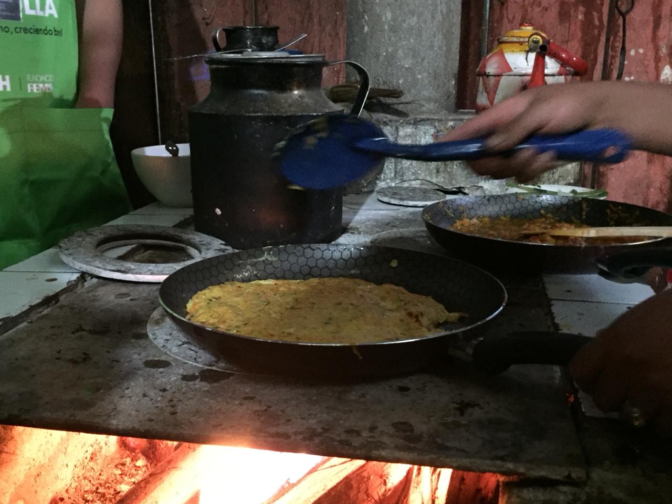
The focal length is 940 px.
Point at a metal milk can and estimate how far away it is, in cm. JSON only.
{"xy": [251, 146], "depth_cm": 91.1}
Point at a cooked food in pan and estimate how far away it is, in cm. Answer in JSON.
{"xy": [318, 310], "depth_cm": 75.5}
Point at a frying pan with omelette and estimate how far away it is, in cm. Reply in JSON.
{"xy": [336, 300], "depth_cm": 77.7}
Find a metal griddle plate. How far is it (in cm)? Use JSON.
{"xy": [135, 235], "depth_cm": 98.1}
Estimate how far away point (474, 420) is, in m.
0.63
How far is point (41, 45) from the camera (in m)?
1.13
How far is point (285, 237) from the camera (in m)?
0.95
